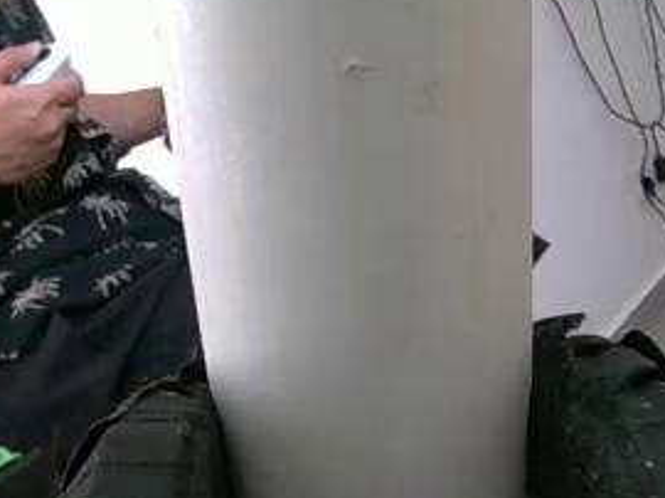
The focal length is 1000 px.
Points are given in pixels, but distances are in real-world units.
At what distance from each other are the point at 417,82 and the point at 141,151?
1.205m

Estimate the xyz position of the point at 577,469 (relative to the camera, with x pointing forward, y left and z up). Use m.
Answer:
(0.080, -0.019, -0.018)

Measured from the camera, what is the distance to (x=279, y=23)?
7.4 centimetres

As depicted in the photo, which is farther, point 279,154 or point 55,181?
point 55,181

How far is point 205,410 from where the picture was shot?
3.51 inches

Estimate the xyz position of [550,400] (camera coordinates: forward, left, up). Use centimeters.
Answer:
(9.0, -1.9, -1.3)

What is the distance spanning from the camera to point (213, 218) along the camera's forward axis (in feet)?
0.280

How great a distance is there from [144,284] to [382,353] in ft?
3.086

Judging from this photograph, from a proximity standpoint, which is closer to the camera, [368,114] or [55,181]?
[368,114]

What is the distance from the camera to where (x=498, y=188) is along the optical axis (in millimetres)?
83

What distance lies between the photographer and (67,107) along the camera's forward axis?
98.3 cm

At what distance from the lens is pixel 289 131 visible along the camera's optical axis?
0.249 ft

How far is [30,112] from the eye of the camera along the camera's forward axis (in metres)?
0.956

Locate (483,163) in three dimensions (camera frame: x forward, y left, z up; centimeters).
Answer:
(8.1, -1.2, 0.7)

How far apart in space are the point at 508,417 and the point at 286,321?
0.023 meters

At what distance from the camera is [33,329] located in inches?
39.44

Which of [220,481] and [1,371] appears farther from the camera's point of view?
[1,371]

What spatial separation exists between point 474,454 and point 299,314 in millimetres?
21

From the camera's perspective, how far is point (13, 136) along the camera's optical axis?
954 mm

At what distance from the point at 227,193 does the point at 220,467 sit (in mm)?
25

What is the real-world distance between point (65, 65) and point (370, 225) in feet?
3.197
